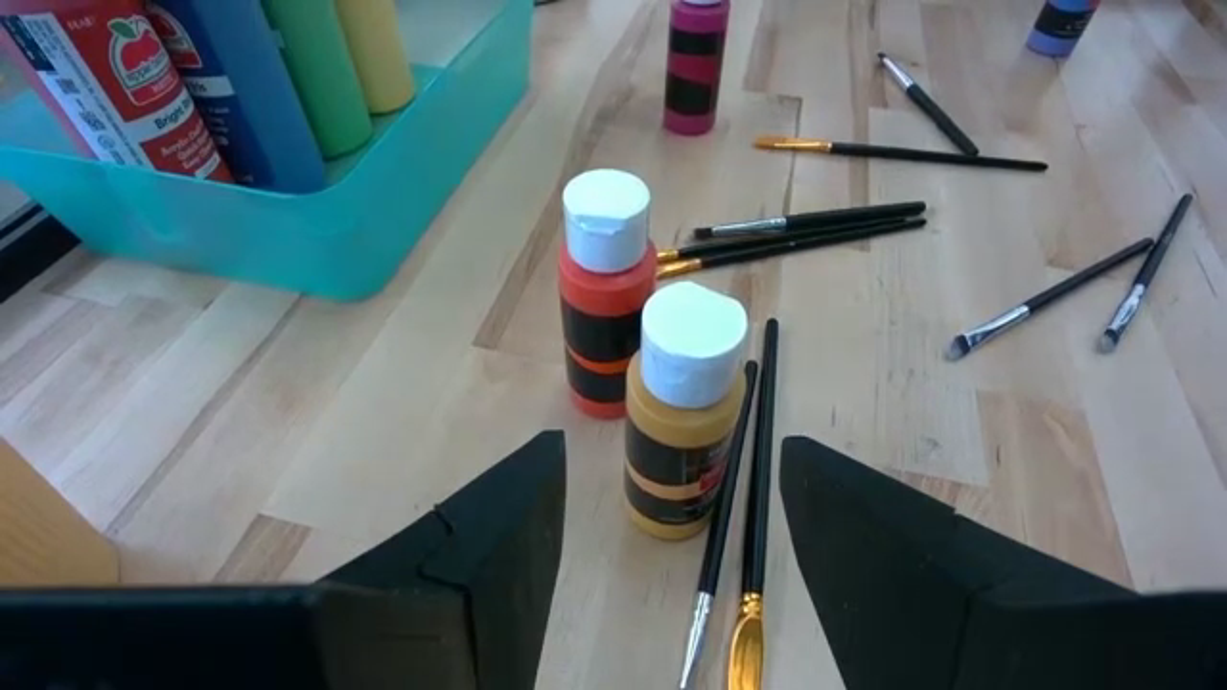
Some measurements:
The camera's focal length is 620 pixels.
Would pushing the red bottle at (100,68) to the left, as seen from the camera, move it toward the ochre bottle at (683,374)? No.
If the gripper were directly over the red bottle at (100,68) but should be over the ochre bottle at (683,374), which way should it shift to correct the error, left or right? Right.
